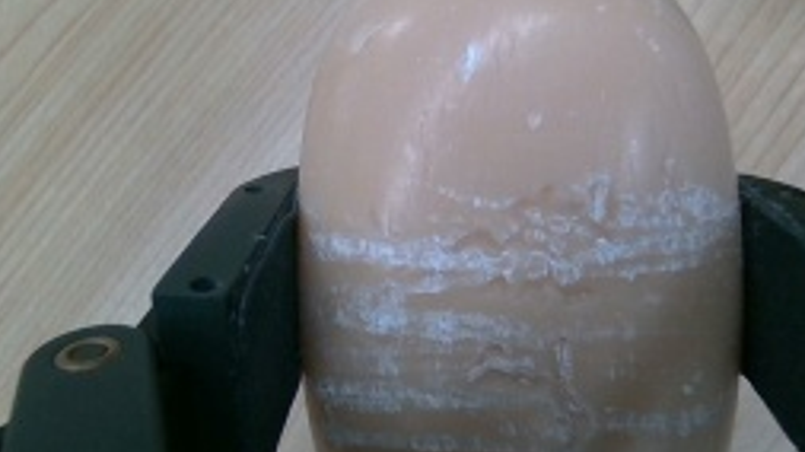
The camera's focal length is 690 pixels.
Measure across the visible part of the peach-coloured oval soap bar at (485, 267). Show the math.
Actual size: about 5.0 cm
Endpoints: (303, 267), (739, 267)
Size in the image = 739 - 303 = 436 px
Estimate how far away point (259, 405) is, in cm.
7.1
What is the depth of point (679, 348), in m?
0.073
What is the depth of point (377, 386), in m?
0.073
